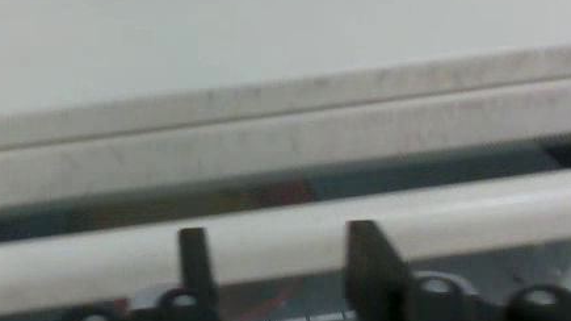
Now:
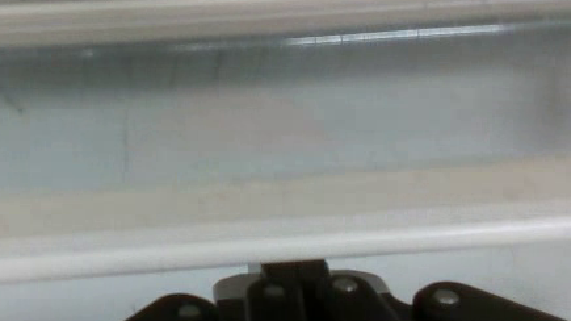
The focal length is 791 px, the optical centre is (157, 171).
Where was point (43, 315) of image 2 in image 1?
out of view
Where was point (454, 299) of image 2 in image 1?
on the gripper
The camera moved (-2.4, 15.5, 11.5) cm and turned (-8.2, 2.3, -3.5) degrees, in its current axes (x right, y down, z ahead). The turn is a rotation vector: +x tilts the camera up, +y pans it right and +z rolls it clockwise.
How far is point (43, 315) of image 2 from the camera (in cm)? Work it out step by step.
In image 1: out of view, so can't triangulate
Depth by eye ≈ 34.6 cm
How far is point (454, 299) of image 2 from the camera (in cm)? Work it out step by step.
In image 1: it moves with the camera, so can't triangulate
Depth by eye ≈ 14.4 cm
